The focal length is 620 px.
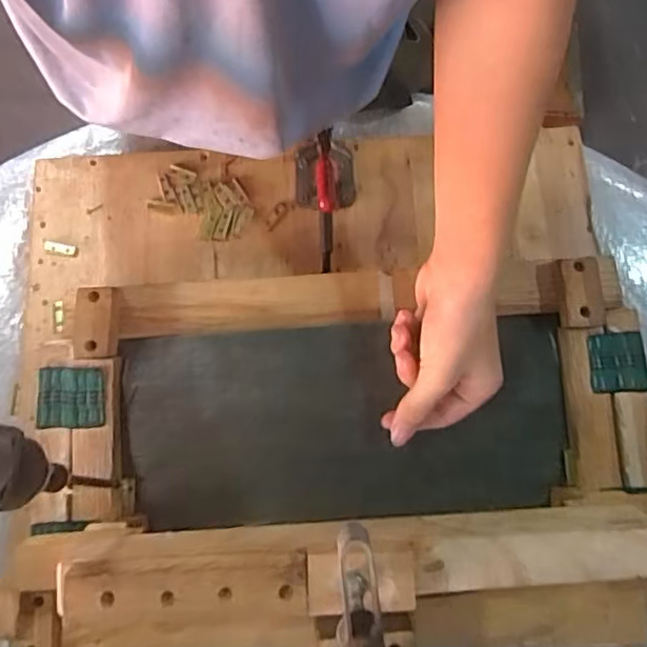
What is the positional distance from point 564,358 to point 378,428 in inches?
6.60

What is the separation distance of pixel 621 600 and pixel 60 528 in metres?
0.437

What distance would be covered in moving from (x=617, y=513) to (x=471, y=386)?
0.414 ft

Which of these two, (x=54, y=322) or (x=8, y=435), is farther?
(x=54, y=322)

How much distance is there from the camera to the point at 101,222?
58.7 cm

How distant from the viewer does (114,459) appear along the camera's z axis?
1.758 ft

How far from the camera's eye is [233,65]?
34.6cm

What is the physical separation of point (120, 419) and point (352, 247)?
24.9cm

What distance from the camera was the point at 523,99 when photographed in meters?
0.377

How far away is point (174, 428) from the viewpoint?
526mm

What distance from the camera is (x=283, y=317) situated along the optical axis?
0.540 m

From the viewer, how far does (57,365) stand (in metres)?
0.530

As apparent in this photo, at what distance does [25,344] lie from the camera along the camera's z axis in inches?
23.05

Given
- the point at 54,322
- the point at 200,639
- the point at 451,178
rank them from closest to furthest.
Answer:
the point at 451,178 < the point at 200,639 < the point at 54,322

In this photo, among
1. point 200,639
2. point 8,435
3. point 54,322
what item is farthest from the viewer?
point 54,322

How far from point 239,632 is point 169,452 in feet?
0.445

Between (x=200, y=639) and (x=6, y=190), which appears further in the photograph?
(x=6, y=190)

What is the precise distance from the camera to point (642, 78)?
1.557 metres

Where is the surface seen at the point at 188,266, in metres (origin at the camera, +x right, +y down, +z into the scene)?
(-0.127, -0.059, 0.584)

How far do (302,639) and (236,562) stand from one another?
97mm

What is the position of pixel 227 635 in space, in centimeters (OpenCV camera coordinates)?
(-7.1, 21.9, 51.4)

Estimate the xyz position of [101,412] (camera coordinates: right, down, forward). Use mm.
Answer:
(-180, 65, 528)

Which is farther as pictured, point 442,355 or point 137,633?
point 137,633
